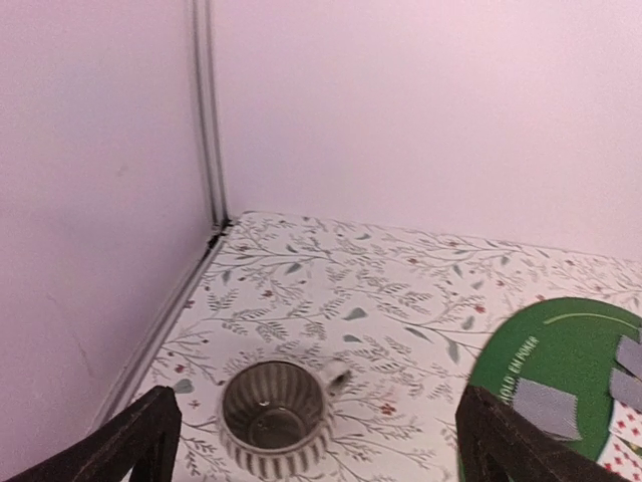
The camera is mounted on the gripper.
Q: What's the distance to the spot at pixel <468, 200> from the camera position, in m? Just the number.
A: 0.522
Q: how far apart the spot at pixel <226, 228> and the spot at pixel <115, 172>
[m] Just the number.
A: 0.277
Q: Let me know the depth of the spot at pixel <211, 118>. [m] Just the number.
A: 0.502
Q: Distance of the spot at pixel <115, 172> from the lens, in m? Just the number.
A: 0.340
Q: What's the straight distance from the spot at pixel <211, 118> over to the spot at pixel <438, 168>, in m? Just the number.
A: 0.366
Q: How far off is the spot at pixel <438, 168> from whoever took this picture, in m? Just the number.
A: 0.502
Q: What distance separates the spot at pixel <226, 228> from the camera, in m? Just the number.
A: 0.602
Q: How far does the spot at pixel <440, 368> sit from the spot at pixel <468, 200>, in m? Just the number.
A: 0.290
